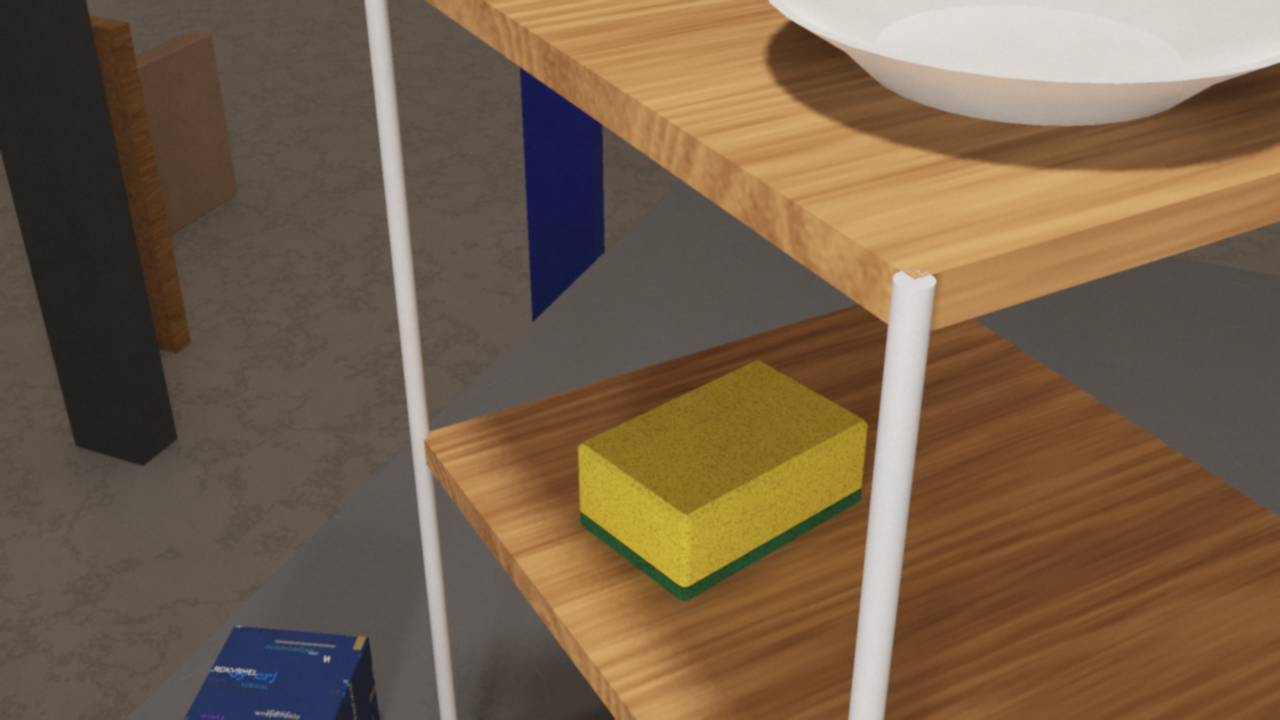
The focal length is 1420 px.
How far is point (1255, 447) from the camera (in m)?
1.031
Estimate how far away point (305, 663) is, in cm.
74.3
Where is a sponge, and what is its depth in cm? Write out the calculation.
Position in the image: (720, 477)
Endpoints: (602, 540), (837, 405)
Span in pixels = sqrt((837 - 602)**2 + (540 - 405)**2) = 271 px
Physical span ~ 10.9 cm
Distance from the camera = focal length * physical span / span in pixels = 1420 * 10.9 / 271 = 57.1 cm
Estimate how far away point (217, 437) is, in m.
2.705
